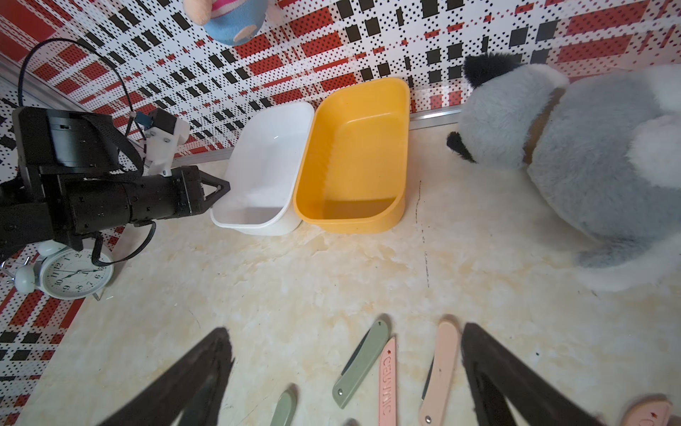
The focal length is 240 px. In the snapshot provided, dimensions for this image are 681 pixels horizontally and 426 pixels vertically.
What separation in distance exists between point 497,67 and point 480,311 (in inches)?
9.95

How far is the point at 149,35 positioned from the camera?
404 mm

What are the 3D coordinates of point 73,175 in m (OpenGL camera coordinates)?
(-0.280, 0.034, -0.249)

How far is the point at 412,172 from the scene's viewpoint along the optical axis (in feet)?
1.229

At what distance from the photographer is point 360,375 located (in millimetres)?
275

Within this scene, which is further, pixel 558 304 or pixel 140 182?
pixel 140 182

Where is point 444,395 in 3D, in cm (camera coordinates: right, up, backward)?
(10.3, -17.2, -23.8)

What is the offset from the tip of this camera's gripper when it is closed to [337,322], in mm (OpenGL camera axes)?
(-5, -88, -220)

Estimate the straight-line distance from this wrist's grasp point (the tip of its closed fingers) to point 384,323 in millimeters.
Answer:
212

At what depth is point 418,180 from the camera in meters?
0.363

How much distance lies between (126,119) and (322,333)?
0.686 meters

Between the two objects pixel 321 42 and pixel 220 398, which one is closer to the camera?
pixel 220 398

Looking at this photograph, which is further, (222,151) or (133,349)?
(222,151)

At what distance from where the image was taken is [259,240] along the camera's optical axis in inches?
17.10

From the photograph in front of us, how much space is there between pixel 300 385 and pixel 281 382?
0.030m

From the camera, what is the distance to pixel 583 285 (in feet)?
0.779

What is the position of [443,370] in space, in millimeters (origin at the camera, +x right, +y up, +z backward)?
(106, -154, -246)

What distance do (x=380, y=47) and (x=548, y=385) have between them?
1.327 feet

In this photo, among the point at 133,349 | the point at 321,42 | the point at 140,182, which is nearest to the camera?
the point at 140,182

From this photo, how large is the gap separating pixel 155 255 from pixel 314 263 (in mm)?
406

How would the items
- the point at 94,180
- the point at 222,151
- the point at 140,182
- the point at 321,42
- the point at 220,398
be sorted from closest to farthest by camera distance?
the point at 220,398 < the point at 94,180 < the point at 140,182 < the point at 321,42 < the point at 222,151

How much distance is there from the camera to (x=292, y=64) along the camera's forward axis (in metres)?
0.409

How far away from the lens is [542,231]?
271mm

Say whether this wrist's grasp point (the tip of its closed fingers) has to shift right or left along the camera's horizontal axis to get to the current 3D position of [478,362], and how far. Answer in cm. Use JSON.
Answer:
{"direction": "right", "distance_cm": 5.0}

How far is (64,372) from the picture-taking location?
0.472 m

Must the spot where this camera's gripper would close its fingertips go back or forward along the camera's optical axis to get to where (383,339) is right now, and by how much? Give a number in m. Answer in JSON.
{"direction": "forward", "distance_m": 0.183}

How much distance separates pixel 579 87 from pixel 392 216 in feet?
0.685
